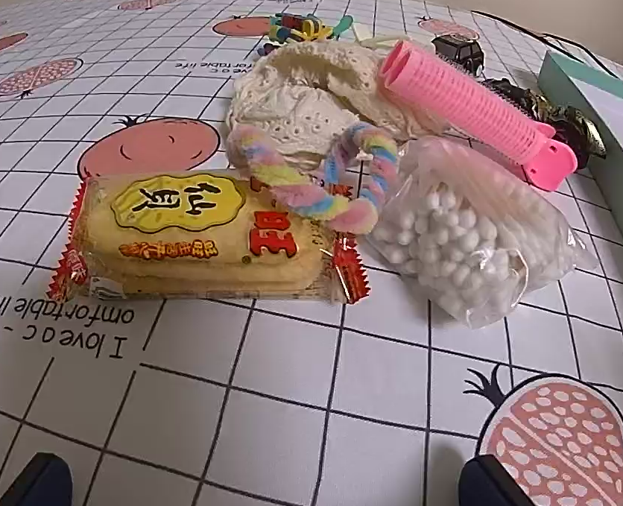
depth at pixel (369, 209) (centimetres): 15
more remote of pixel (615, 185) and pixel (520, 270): pixel (615, 185)
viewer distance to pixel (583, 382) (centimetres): 14
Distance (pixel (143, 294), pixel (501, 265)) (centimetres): 12
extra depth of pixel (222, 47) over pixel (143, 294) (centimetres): 18
